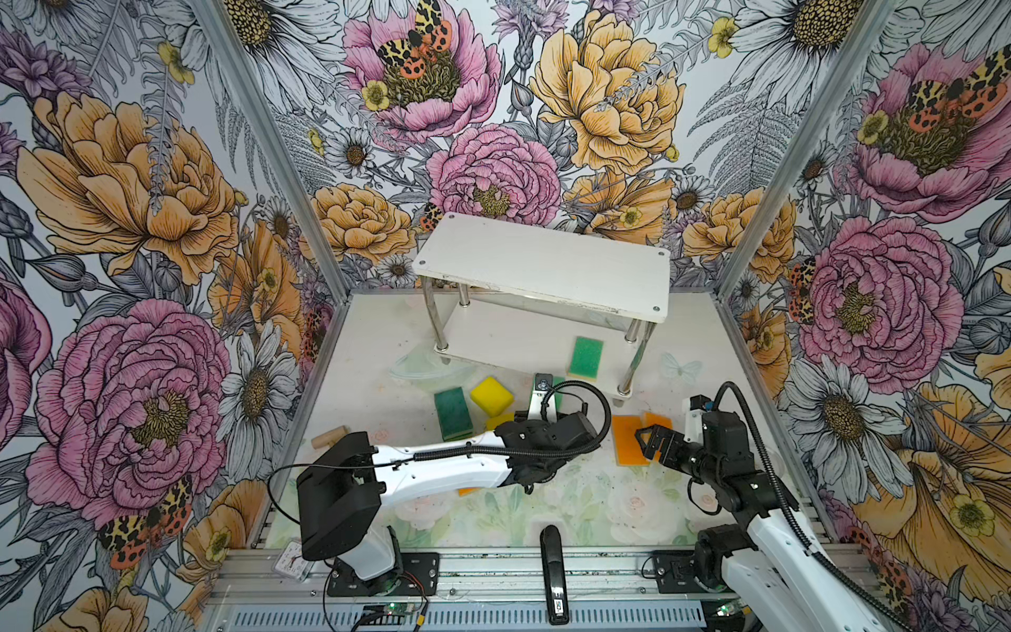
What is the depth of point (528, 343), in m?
1.036
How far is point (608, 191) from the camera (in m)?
1.037
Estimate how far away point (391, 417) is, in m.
0.972
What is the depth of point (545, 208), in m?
1.074
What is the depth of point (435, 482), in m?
0.483
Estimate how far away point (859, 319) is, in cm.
79.1
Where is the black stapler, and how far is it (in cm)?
(551, 538), 76.4 cm
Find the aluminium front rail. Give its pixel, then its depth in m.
(367, 592), 0.663 m
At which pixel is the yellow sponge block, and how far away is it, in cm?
(495, 400), 99.2 cm
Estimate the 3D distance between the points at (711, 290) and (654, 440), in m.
0.744
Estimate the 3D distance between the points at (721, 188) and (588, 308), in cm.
58.9
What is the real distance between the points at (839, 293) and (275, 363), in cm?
126.1
